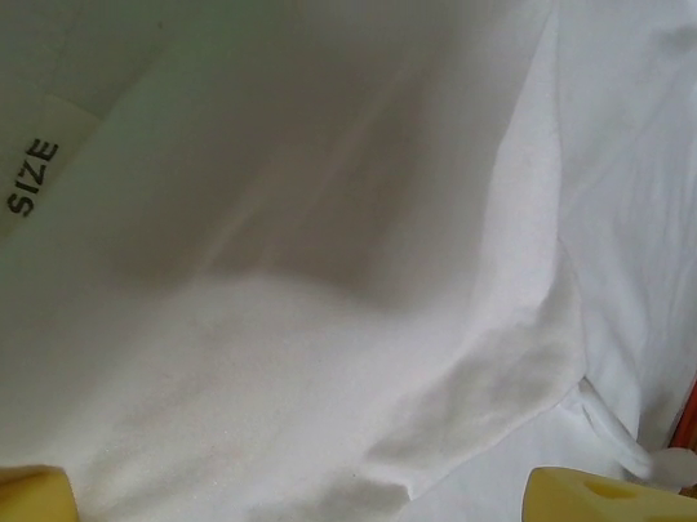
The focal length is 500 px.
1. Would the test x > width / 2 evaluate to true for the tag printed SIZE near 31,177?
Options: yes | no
no
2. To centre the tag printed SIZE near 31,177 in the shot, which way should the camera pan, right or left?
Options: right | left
left
